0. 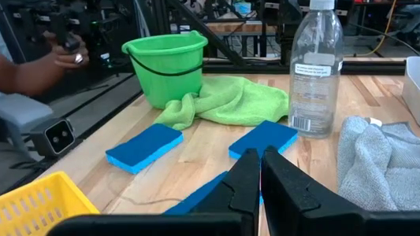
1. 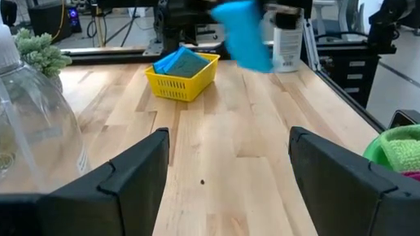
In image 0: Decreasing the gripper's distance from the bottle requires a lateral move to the right.
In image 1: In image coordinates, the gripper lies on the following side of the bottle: right.
